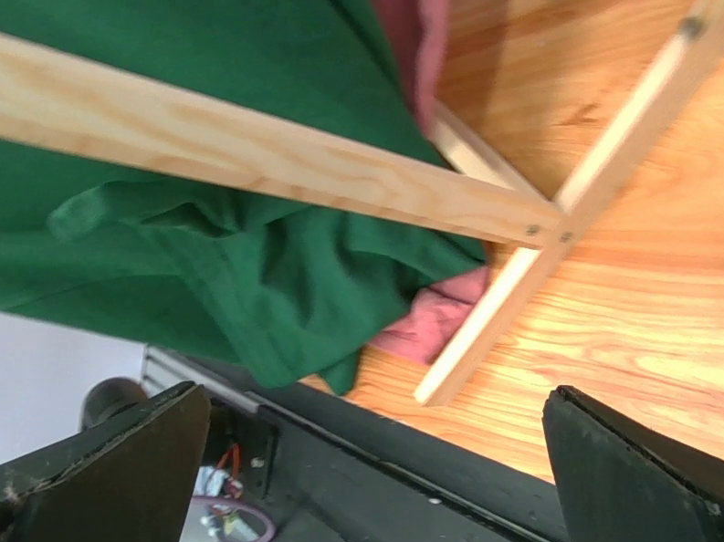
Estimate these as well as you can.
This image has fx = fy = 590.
1. how far from the cloth at <244, 278> are the gripper tips right now
A) 0.26 m
B) 0.14 m
A
